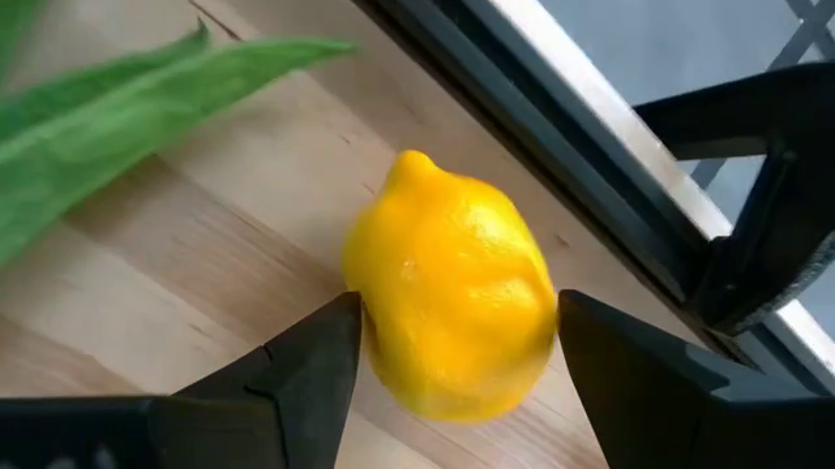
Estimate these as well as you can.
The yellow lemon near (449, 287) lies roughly 2 centimeters from the fingertips.
